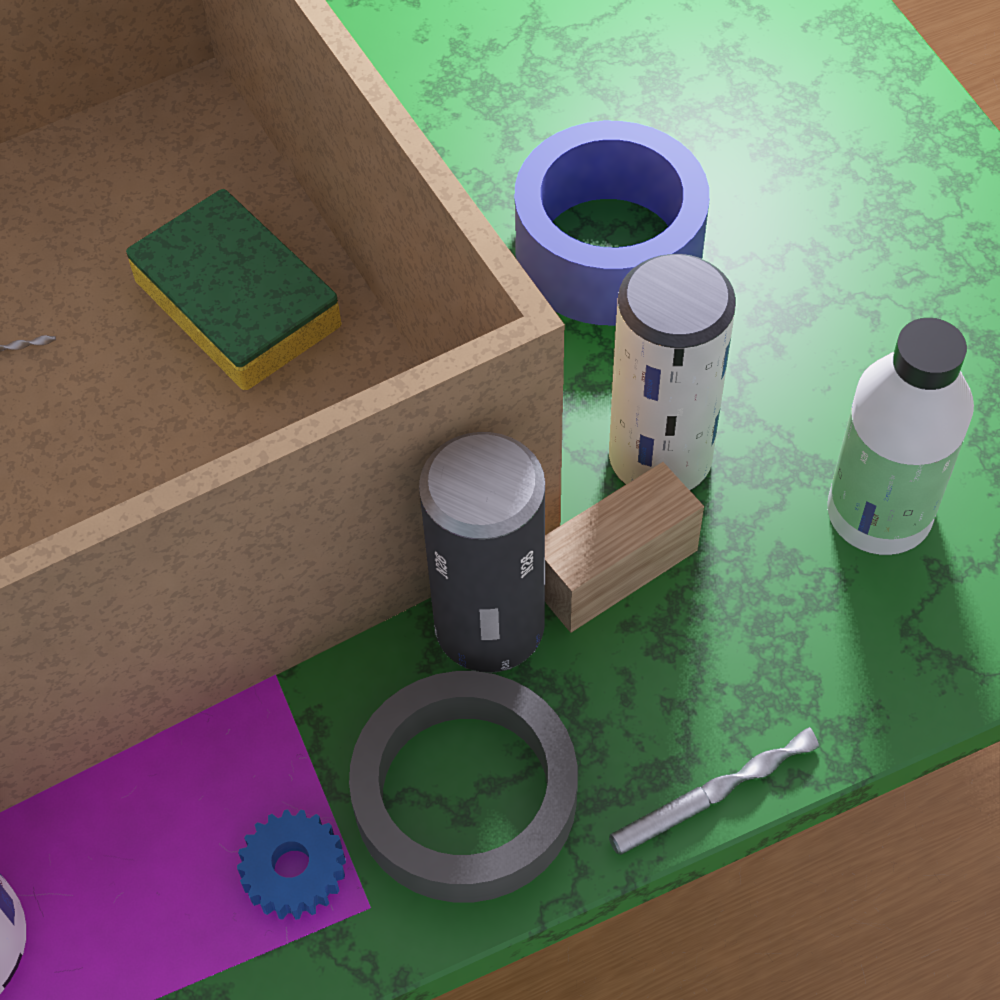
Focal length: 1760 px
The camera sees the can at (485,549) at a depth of 73.4 cm.
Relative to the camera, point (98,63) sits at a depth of 101.2 cm.
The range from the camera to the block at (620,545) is 82.5 cm.
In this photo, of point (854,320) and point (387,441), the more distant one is point (854,320).
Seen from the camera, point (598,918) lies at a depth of 79.4 cm.
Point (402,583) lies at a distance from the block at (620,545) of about 10.5 cm.
